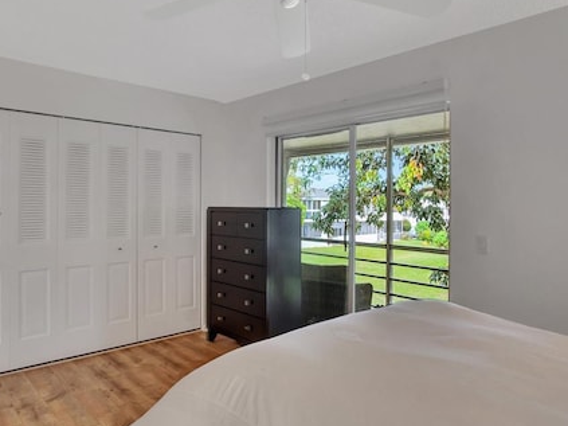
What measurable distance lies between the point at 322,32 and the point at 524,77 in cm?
114

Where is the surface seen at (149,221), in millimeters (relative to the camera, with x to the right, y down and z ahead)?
(-1189, 71, 3528)

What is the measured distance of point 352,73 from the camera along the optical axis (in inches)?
122

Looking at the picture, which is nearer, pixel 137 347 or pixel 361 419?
pixel 361 419

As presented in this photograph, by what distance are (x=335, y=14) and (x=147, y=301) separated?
8.89 ft

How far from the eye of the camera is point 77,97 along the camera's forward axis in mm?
3108

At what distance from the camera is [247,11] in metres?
2.13

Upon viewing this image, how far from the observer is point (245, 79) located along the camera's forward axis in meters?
3.39

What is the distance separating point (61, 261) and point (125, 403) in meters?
1.24

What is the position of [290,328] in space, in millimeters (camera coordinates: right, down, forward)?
(46, 938, 3329)

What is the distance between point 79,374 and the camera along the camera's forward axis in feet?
9.25

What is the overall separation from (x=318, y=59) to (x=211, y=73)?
0.86m

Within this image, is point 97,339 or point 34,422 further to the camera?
point 97,339

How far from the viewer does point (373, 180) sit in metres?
3.19

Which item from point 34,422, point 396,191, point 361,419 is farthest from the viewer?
point 396,191

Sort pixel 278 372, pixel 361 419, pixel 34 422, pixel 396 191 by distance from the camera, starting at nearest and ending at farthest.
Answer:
pixel 361 419
pixel 278 372
pixel 34 422
pixel 396 191

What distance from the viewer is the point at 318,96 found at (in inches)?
131

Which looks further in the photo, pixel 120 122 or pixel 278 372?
pixel 120 122

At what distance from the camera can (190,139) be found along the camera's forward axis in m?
3.79

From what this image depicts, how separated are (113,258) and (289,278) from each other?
1.47m

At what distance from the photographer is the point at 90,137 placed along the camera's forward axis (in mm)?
3164

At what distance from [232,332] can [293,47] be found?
2.32m

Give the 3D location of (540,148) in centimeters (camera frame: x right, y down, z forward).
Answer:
(137, -35, 229)
